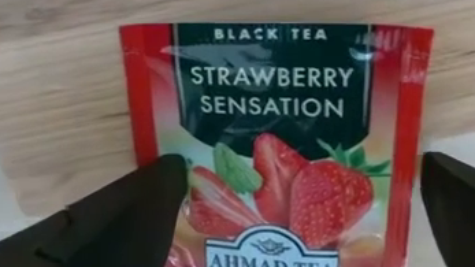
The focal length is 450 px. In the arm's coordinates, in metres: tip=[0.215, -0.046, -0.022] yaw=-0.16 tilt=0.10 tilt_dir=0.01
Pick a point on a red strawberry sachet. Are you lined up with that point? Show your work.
Red strawberry sachet: at (279, 163)
Spot straight below the gripper: (302, 175)
Offset right in the image ≈ -0.007 m
Offset up in the image ≈ 0.010 m
Image right, in the arm's axes = (cos(yaw), sin(yaw)) = (cos(-0.16), sin(-0.16)) = (0.987, -0.159)
Image up, in the arm's axes = (-sin(yaw), cos(yaw)) = (0.159, 0.987)
Move = offset right × image right + offset up × image up = -0.007 × (0.987, -0.159) + 0.010 × (0.159, 0.987) = (-0.005, 0.011) m
New position = tip + move = (0.215, -0.046) + (-0.005, 0.011) = (0.210, -0.035) m
Length of the move = √((-0.005)² + 0.011²) = 0.012 m
Lined up (within 0.02 m)? 0.012 < 0.02, so yes
